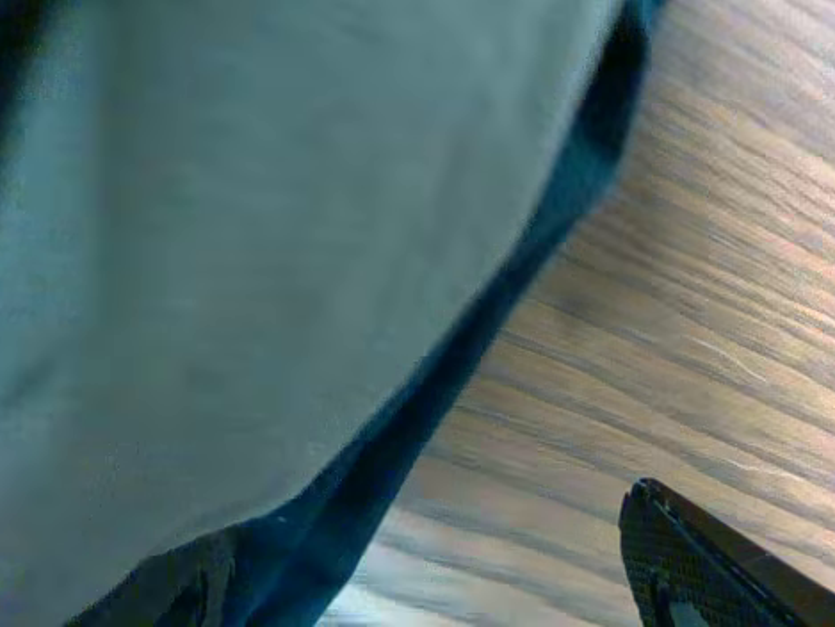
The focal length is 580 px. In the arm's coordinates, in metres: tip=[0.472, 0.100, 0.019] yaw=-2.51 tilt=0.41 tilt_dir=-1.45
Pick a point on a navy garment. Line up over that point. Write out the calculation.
Navy garment: at (303, 544)
Spot straight below the gripper: (396, 453)
Error right in the picture ≈ -0.019 m
Error up in the picture ≈ -0.019 m
Picture right, in the arm's axes = (cos(yaw), sin(yaw)) = (cos(-2.51), sin(-2.51)) = (-0.807, -0.590)
Picture up, in the arm's axes = (-sin(yaw), cos(yaw)) = (0.590, -0.807)
Move = error right · picture right + error up · picture up = -0.019 · (-0.807, -0.590) + (-0.019) · (0.590, -0.807) = (0.004, 0.027) m
Target = tip + move = (0.472, 0.100) + (0.004, 0.027) = (0.476, 0.127) m
Distance to move = √(0.004² + 0.027²) = 0.027 m
Already lined up (within 0.02 m)? 0.027 ≥ 0.02, so no
